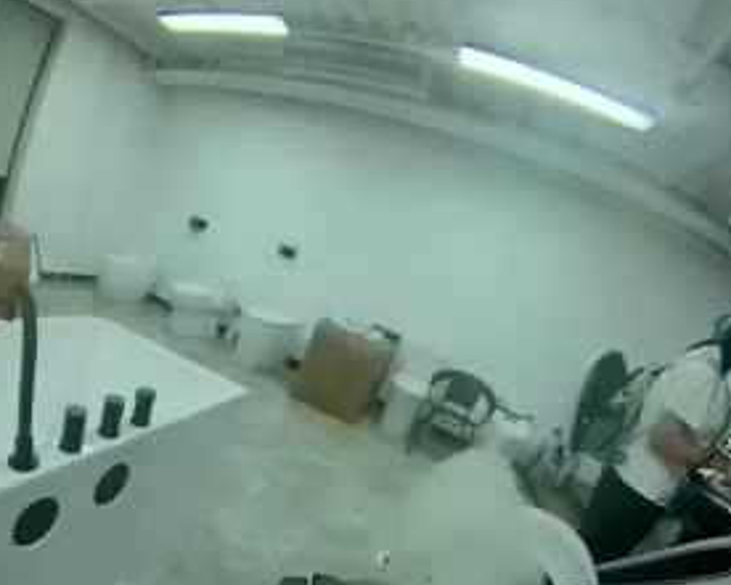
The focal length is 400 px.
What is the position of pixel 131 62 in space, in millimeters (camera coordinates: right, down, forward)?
(-2503, -2747, 3932)

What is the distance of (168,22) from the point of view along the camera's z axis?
2984mm

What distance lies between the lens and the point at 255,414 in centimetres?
244.5

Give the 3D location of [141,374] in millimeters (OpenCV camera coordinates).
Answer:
(-808, 276, 1285)

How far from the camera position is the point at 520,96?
10.959 ft

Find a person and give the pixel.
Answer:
(682,446)

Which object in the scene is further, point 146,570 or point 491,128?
point 491,128

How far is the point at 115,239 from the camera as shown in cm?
433.1

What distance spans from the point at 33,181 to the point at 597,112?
5.08m

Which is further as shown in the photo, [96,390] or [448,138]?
[448,138]

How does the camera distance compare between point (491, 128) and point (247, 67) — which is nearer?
point (491, 128)

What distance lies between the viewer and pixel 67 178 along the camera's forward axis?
11.703ft

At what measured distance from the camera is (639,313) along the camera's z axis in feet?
10.97

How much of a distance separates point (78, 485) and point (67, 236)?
13.866 feet

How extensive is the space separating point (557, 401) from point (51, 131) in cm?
546.8

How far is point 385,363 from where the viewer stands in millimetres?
3055

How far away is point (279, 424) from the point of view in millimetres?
2438

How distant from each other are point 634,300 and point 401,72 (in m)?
2.74
